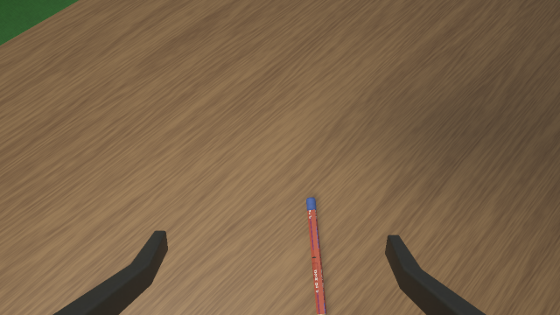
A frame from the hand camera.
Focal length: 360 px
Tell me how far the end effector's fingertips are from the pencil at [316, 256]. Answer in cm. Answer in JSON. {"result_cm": 19.3}
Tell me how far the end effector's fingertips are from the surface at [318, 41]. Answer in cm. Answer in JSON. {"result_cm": 32.8}
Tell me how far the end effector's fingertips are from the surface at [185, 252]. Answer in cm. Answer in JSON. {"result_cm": 20.6}
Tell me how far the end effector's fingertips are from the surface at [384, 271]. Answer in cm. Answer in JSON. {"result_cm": 22.6}
